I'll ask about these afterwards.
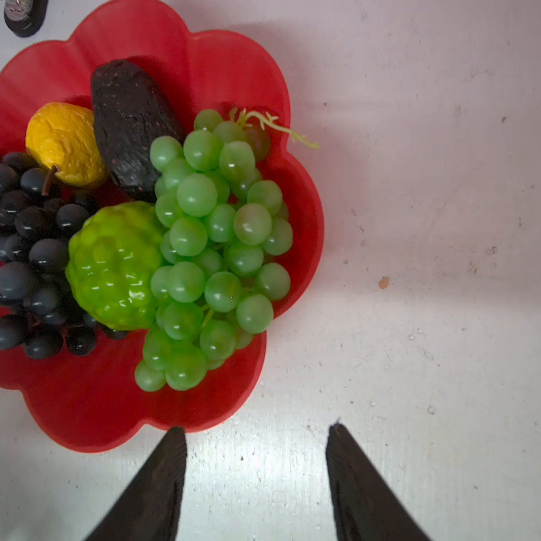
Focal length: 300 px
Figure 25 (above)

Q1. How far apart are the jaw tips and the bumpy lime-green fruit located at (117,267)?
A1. Around 10.7 centimetres.

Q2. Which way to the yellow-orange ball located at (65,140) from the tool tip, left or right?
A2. Left.

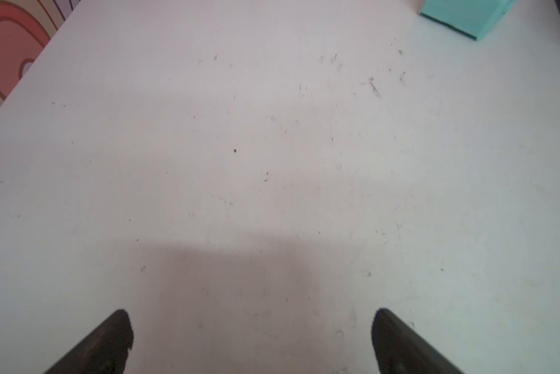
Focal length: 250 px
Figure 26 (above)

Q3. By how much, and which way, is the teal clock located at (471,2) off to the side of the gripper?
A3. Right: 18.7 centimetres.

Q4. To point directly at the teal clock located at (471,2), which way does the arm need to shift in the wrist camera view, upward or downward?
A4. Up.

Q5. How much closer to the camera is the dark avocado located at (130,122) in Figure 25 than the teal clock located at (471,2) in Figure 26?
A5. 3.3 centimetres.

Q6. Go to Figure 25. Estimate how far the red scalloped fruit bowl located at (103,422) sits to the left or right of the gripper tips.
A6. Left: 9.2 centimetres.

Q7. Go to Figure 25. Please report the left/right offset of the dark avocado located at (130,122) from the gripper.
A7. Left: 7.0 centimetres.

